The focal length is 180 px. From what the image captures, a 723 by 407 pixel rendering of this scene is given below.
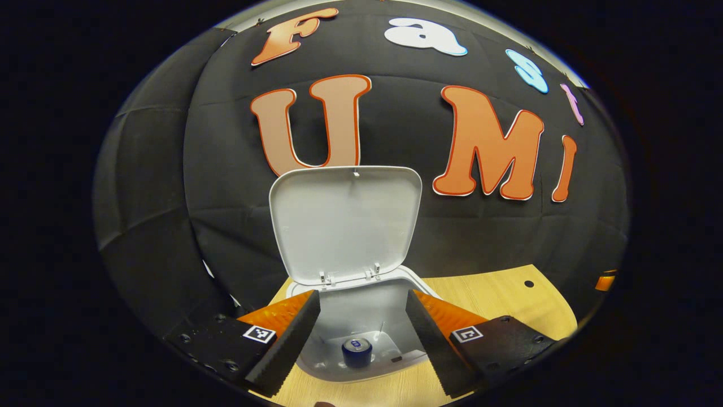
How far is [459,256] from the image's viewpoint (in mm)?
535

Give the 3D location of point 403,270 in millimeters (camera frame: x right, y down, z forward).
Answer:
(77, 129, 312)

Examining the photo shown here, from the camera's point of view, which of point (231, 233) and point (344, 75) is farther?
point (231, 233)

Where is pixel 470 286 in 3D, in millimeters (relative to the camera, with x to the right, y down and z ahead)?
(421, 341, 548)

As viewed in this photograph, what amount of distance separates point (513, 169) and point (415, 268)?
473 mm

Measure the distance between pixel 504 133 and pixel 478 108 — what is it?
0.332 feet

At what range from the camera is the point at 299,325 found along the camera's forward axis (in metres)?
0.091

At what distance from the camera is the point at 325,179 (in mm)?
199

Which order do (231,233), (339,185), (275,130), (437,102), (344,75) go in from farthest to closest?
(231,233), (275,130), (437,102), (344,75), (339,185)

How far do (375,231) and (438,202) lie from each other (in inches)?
9.79

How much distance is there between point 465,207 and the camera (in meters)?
0.436

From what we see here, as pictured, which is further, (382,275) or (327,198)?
(382,275)

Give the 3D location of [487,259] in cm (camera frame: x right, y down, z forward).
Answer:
(47.3, 21.4, 53.8)

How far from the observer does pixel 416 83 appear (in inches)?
11.98

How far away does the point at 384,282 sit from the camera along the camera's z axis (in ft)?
1.050

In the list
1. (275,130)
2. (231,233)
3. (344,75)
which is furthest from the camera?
(231,233)

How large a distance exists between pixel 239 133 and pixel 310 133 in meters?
0.229

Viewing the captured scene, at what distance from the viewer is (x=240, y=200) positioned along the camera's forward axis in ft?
1.494

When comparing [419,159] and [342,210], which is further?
[419,159]

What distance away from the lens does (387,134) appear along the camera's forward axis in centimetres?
36.3

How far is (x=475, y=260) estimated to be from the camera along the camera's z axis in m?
0.545

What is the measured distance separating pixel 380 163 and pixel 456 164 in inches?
7.26

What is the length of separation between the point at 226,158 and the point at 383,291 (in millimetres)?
569
